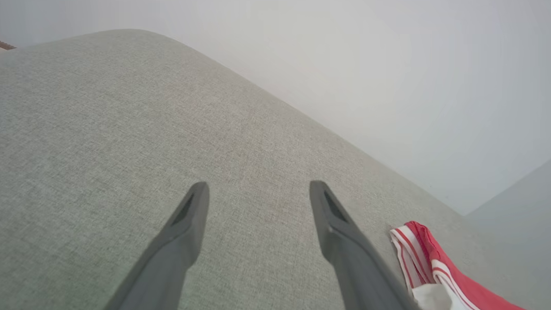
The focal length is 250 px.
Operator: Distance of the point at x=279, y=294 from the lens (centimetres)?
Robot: 18.4 centimetres.
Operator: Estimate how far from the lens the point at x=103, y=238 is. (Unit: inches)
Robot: 6.0 inches.
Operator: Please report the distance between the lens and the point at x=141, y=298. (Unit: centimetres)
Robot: 5.7 centimetres.
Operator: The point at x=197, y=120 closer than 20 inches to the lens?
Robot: Yep.
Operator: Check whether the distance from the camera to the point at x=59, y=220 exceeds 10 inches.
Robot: Nope.
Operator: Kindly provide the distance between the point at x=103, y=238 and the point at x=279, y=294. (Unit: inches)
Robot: 5.0 inches.
